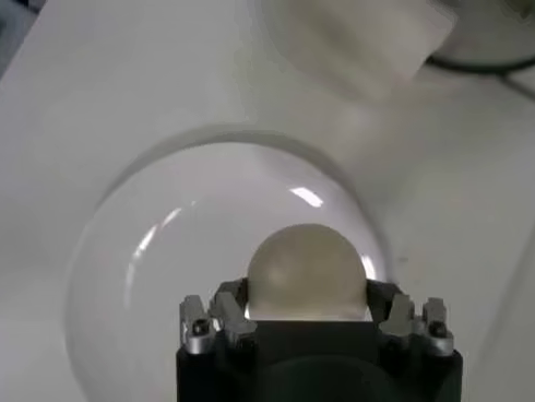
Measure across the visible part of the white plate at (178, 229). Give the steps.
Actual size: about 29.9 cm
Edges: (66, 337), (335, 182)
Apparent size = sqrt((335 - 66)^2 + (337 - 182)^2) = 310 px
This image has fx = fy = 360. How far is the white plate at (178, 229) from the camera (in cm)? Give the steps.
Depth = focal length * actual size / apparent size = 360 * 29.9 / 310 = 34.7 cm
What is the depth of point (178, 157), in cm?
34.5
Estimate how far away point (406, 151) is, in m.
0.416
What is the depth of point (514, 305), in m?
0.450
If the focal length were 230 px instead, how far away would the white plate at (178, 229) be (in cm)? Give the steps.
Depth = focal length * actual size / apparent size = 230 * 29.9 / 310 = 22.2 cm
